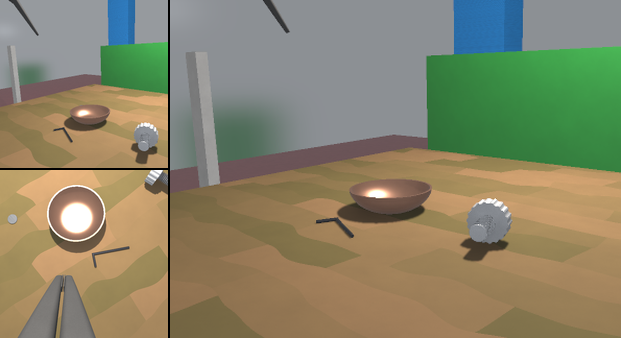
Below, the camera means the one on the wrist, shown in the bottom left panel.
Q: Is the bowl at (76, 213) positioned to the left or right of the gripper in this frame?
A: right
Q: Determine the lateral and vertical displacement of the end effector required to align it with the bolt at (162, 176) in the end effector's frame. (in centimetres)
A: 18.4 to the right, then 7.0 up
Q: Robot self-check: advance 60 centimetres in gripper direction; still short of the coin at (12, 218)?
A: nope
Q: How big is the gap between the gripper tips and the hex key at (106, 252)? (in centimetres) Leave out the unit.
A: 25.5
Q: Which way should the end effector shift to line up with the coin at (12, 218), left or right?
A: left
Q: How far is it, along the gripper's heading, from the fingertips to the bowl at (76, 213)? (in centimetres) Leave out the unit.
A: 27.7
